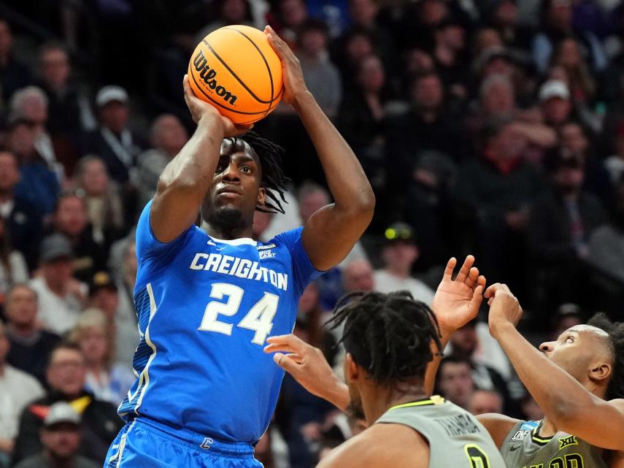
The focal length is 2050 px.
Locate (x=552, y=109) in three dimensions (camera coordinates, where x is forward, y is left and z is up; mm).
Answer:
(21460, -2520, 1306)

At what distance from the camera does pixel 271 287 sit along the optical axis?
7.61m

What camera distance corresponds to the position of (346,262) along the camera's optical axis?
1748 centimetres

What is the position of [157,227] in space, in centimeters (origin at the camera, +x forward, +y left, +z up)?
(727, 55, 2)

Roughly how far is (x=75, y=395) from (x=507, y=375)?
409 centimetres

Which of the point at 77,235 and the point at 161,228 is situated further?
the point at 77,235

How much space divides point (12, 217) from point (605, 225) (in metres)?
6.13

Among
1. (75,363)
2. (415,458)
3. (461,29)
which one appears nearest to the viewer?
(415,458)

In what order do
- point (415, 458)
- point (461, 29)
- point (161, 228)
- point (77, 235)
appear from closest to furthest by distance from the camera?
point (415, 458), point (161, 228), point (77, 235), point (461, 29)

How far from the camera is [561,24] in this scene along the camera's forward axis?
2428 centimetres

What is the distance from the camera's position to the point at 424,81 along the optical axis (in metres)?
20.4

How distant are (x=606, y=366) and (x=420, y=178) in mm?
11053

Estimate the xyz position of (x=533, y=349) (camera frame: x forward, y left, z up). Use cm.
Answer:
(716, -77, -40)

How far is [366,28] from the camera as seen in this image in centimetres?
2141

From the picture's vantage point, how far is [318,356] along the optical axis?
7175 mm

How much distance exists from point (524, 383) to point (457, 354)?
8439 millimetres

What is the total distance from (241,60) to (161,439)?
4.93 ft

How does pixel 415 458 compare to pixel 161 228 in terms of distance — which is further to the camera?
pixel 161 228

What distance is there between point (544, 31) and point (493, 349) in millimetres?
8634

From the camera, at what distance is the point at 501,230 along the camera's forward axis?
18.4 metres

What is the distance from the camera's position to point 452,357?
14.9 meters

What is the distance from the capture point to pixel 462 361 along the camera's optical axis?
14812 mm

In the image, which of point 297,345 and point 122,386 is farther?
point 122,386
